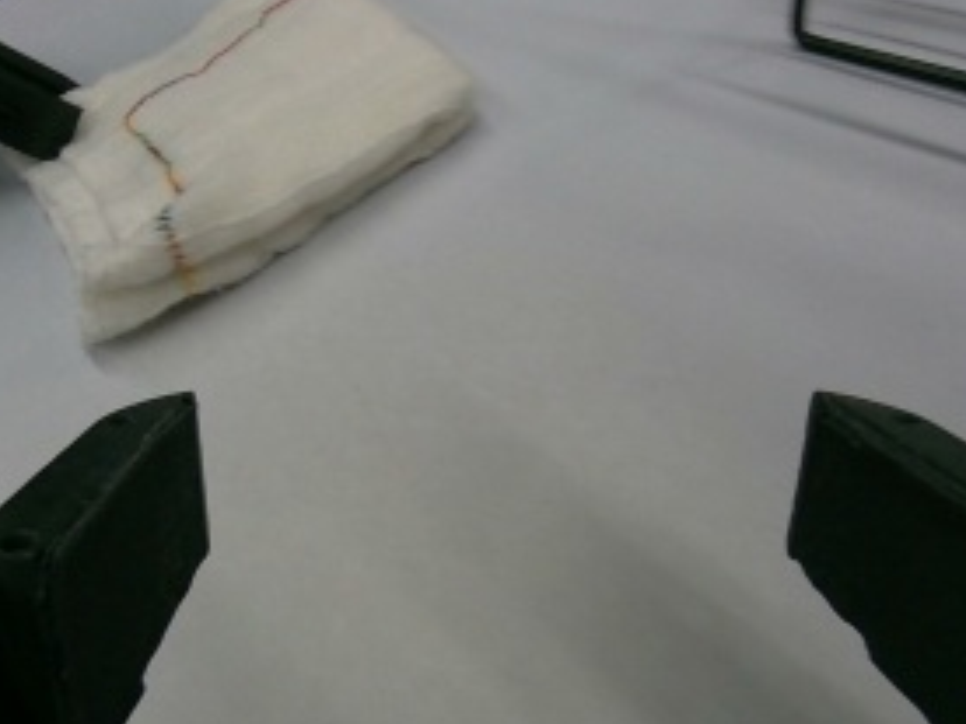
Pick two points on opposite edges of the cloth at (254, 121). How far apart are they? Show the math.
True span ~ 13.6 cm
Opposite edges: (64, 249), (402, 23)
Span in pixels = sqrt((402 - 64)**2 + (249 - 23)**2) = 407 px
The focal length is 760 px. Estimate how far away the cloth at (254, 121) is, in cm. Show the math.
Depth = focal length * true span / span in pixels = 760 * 13.6 / 407 = 25.4 cm
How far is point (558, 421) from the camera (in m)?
0.170
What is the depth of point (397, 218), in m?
0.225
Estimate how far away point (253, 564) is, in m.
0.167
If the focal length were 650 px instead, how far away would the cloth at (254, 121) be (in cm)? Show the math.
Depth = focal length * true span / span in pixels = 650 * 13.6 / 407 = 21.7 cm
